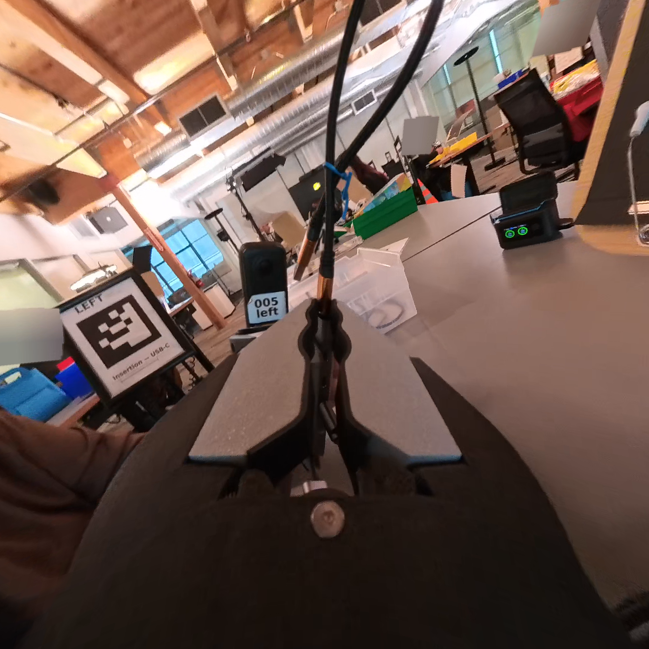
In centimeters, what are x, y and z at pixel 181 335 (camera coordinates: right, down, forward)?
(-40.2, 2.8, 79.0)

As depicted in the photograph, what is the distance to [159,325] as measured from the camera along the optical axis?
784 mm

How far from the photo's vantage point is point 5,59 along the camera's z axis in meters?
2.55

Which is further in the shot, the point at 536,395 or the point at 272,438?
the point at 536,395

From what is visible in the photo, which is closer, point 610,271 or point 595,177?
point 595,177

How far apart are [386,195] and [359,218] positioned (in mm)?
142

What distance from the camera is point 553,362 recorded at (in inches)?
9.60

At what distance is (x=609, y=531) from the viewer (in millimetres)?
143

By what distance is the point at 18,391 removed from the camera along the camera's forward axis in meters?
1.48

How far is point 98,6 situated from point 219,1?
4.336 feet

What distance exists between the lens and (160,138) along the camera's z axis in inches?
168.70

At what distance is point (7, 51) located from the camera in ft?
8.23

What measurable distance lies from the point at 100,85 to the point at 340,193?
4299mm

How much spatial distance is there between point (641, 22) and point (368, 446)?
13.32 inches

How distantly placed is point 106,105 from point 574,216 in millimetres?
5334

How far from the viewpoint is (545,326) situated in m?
0.28

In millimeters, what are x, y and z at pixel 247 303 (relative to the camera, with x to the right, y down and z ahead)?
(-77, -22, 281)

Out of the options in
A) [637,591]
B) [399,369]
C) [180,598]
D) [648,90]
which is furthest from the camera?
[648,90]

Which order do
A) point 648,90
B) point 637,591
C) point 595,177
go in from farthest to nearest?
point 595,177, point 648,90, point 637,591

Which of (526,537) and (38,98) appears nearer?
(526,537)

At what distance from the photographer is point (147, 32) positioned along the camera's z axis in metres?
3.08

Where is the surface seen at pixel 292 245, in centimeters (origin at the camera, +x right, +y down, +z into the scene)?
(-22.7, -55.6, 195.1)

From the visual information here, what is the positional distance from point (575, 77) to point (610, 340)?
3033 millimetres
